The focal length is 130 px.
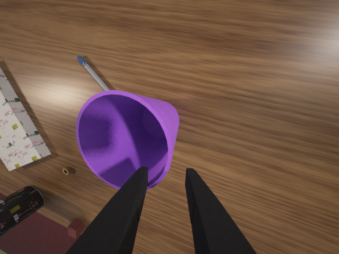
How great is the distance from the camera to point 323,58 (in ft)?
0.452

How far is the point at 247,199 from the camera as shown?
202mm

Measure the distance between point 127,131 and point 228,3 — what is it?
0.199 meters

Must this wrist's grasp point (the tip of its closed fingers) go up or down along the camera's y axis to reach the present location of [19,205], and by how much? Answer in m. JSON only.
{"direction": "down", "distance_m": 0.148}

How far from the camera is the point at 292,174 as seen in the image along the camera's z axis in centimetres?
17.6

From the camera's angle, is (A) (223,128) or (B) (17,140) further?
(B) (17,140)

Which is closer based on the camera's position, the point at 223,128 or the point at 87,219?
the point at 223,128

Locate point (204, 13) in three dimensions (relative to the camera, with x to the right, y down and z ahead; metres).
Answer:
(0.044, -0.139, 0.154)

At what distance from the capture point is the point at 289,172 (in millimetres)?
176

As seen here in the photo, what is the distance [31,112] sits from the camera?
0.277 metres

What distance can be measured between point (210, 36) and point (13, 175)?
600 millimetres

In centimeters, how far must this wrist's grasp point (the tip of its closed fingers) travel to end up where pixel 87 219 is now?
36.5

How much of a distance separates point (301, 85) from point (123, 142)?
0.746 feet

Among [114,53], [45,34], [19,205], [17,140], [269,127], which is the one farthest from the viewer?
[19,205]

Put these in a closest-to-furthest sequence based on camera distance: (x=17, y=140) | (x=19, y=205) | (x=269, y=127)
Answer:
(x=269, y=127)
(x=17, y=140)
(x=19, y=205)

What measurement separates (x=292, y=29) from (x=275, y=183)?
19.7cm

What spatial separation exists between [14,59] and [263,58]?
437 millimetres

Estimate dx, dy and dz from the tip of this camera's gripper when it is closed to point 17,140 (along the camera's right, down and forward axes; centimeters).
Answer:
(-34.1, -1.2, 17.4)

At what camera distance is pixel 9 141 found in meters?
0.292

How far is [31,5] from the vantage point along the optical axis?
21.0 cm

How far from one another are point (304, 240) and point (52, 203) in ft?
1.838

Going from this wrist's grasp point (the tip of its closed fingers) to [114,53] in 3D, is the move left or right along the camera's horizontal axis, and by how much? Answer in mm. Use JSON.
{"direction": "left", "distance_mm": 83}

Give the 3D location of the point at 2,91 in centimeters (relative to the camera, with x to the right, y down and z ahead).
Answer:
(-34.2, -7.3, 25.8)

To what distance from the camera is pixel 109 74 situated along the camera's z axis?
0.677ft

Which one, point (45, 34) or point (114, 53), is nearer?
point (114, 53)

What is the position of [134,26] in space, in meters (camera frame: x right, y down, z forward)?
(-0.050, -0.143, 0.178)

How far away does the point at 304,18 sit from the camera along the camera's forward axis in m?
0.133
